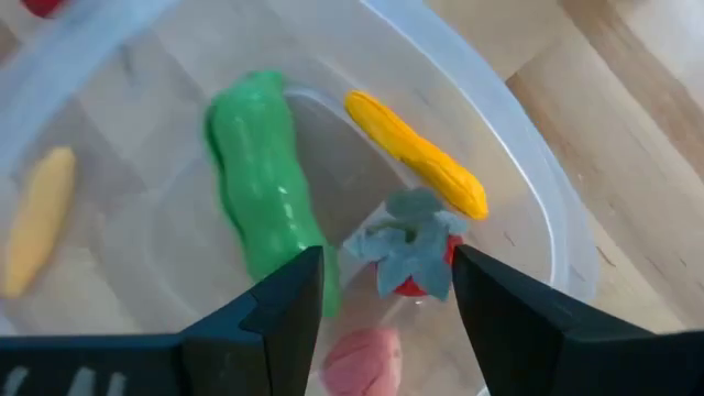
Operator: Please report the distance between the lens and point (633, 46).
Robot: 14.7 centimeters.
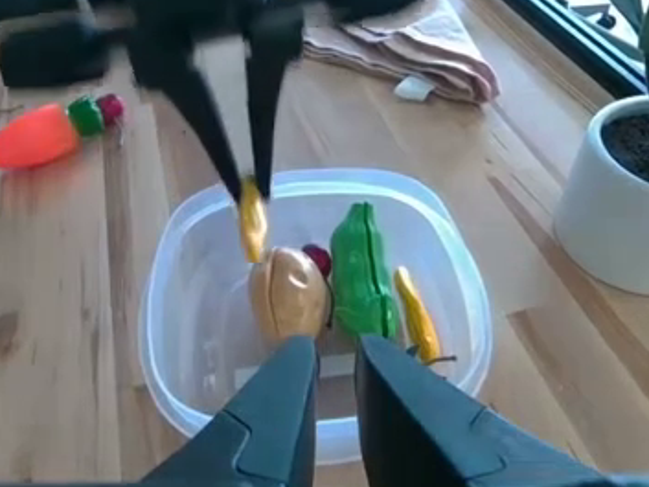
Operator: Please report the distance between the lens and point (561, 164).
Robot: 46.7 centimeters.
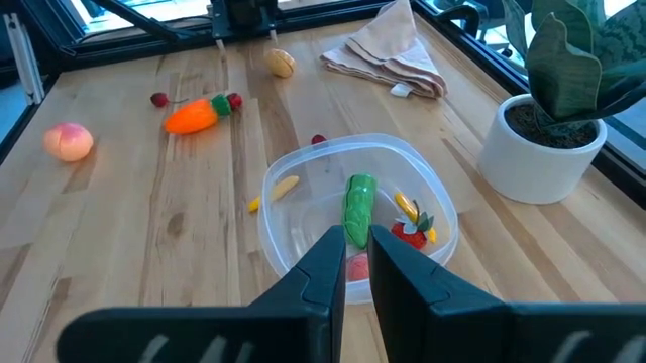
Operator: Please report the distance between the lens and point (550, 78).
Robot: 24.6 centimeters.
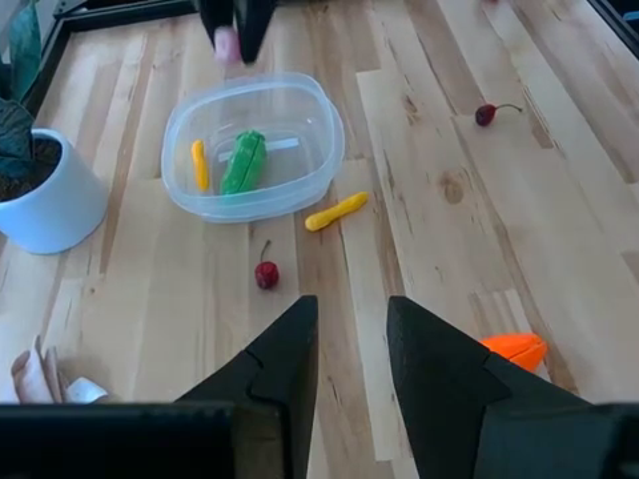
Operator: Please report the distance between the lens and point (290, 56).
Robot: 56.4 centimeters.
